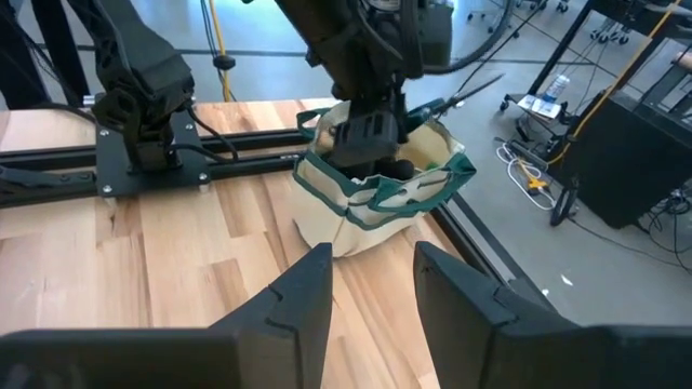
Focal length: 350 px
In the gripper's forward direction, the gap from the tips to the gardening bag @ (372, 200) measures twenty-three centimetres.
